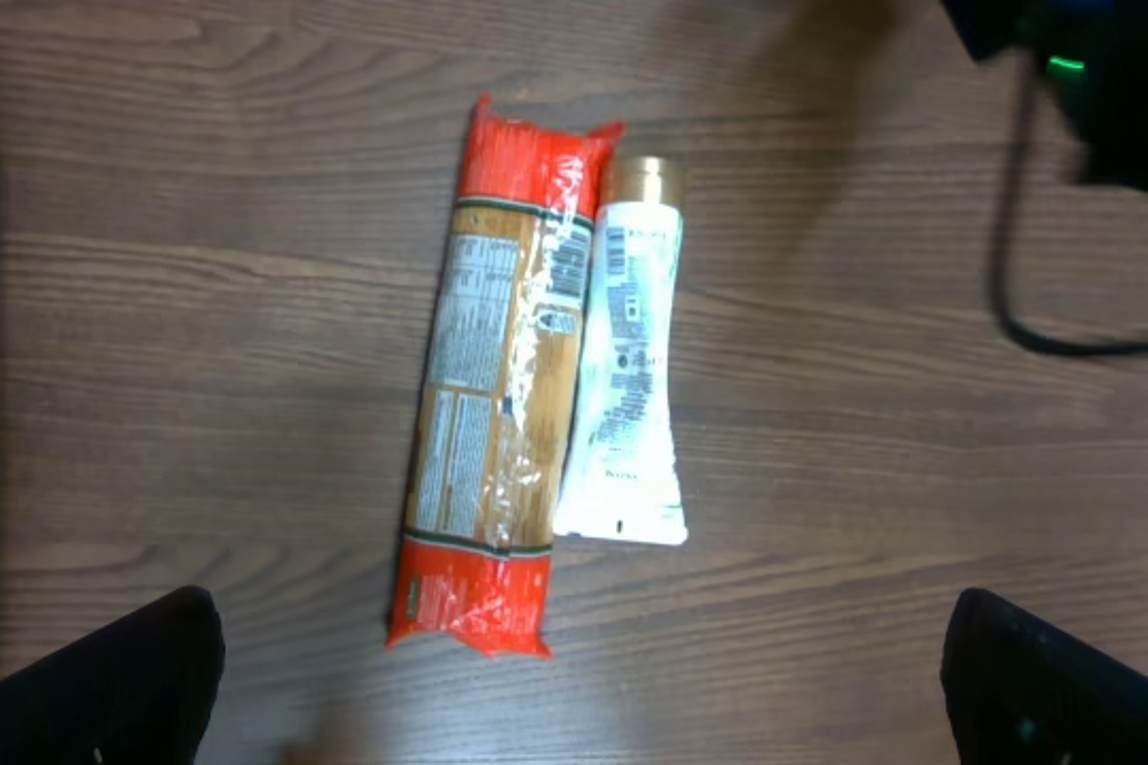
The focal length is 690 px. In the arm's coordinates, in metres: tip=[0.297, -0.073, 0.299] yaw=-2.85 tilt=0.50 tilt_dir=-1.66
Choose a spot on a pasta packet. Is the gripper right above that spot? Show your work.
Pasta packet: pixel (473, 583)
Spot straight below the gripper: (465, 453)
Gap right in the picture ≈ 0.005 m
Gap up in the picture ≈ -0.068 m
Picture right, in the arm's axes = (cos(yaw), sin(yaw)) = (cos(-2.85), sin(-2.85)) = (-0.958, -0.287)
Picture up, in the arm's axes = (-sin(yaw), cos(yaw)) = (0.287, -0.958)
Move = gap right · picture right + gap up · picture up = 0.005 · (-0.958, -0.287) + (-0.068) · (0.287, -0.958) = (-0.024, 0.064) m
Goal = tip + move = (0.297, -0.073) + (-0.024, 0.064) = (0.273, -0.009) m
Length of the move = √((-0.024)² + 0.064²) = 0.068 m
Lined up (within 0.02 m)? 0.068 ≥ 0.02, so no
